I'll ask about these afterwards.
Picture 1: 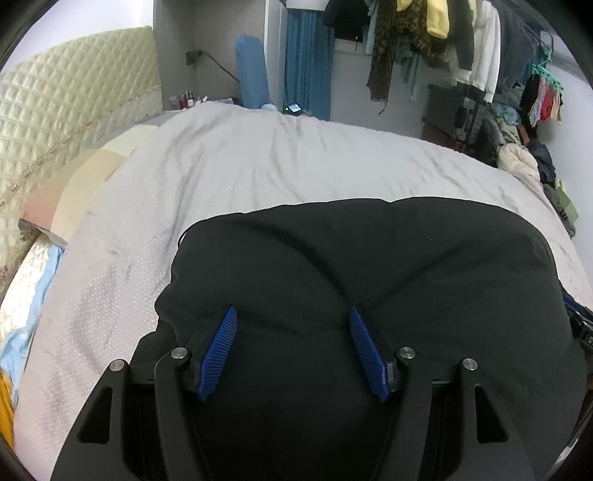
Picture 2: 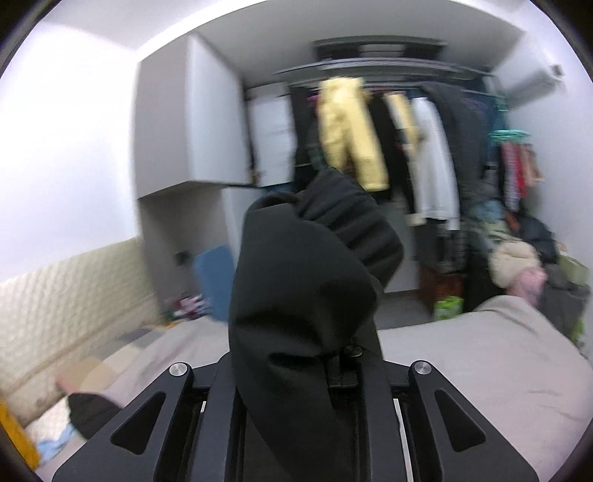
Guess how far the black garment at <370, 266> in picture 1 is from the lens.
4.7 inches
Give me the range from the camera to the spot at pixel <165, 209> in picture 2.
53.4 inches
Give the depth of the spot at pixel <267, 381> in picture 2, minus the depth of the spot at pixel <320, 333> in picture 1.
-1.7 inches
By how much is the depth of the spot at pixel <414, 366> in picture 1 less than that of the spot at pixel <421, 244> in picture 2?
70.6 inches
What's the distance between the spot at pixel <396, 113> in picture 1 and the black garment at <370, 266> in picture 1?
89.8 inches
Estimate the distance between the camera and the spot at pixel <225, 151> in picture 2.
52.9 inches
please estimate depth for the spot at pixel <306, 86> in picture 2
45.1 inches
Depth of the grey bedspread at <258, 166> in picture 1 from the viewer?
17.9 inches
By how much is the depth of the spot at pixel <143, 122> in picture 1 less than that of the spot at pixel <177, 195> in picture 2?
31.5 inches
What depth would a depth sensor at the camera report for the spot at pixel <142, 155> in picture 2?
40.3 inches
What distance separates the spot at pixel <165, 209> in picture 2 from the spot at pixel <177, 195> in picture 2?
5.7 inches
